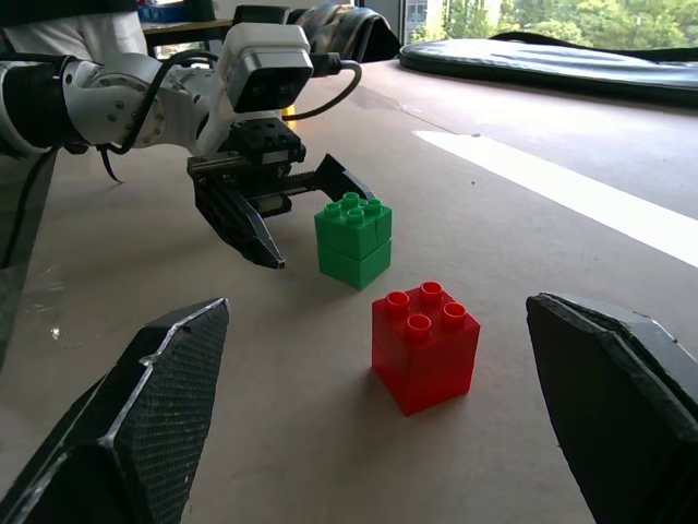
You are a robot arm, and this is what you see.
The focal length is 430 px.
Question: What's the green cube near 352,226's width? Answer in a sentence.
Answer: The width across the green cube near 352,226 works out to 4.4 centimetres.

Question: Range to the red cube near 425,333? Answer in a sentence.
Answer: As far as I can tell, the red cube near 425,333 is 15.5 centimetres from the camera.

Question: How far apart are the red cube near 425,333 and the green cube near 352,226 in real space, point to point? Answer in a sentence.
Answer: The distance from the red cube near 425,333 to the green cube near 352,226 is 8.4 centimetres.

